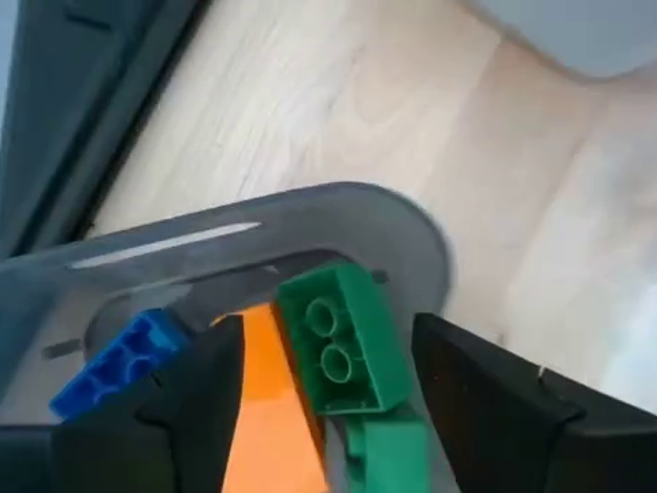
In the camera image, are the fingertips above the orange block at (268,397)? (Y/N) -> Y.
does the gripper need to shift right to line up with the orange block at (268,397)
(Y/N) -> N.
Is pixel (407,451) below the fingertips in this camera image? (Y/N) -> Y.
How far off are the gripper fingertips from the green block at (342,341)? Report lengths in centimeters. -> About 1.5 centimetres.
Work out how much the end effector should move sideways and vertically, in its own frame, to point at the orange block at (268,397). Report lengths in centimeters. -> Left: 1.5 centimetres, down: 2.9 centimetres.
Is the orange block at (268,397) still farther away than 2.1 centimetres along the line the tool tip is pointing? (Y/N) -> N.
